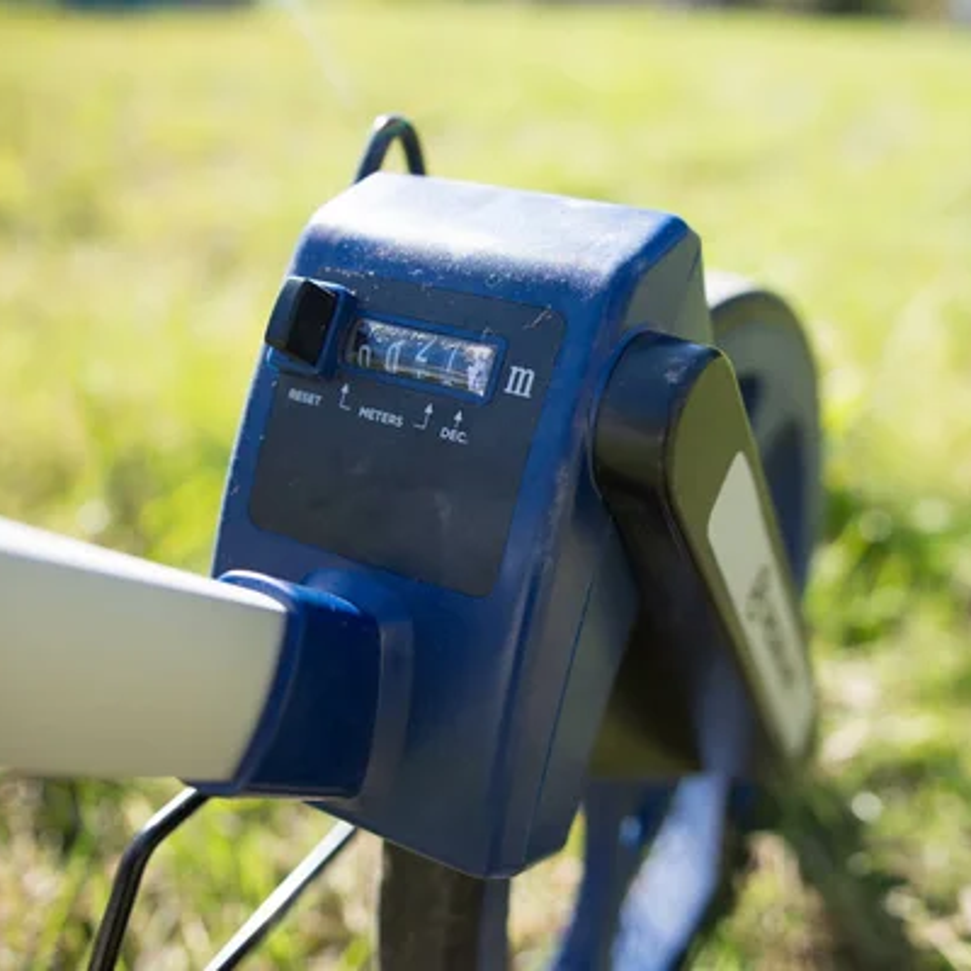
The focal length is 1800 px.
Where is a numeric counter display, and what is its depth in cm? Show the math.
Position in the image: (423, 355)
Edges: (348, 343), (493, 370)
Size in pixels = √((493 − 348)² + (370 − 343)²) = 147 px
Real size ≈ 3.0 cm
Depth = focal length × real size / size in pixels = 1800 × 3.0 / 147 = 36.7 cm
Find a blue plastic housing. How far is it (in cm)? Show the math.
Position in the image: (559, 542)
Edges: (467, 867), (506, 192)
Size in pixels = √((506 − 467)² + (867 − 192)²) = 676 px
Real size ≈ 13.5 cm
Depth = focal length × real size / size in pixels = 1800 × 13.5 / 676 = 35.9 cm
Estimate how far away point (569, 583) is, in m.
0.356
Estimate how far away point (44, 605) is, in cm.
29.5
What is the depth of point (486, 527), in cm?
35.3
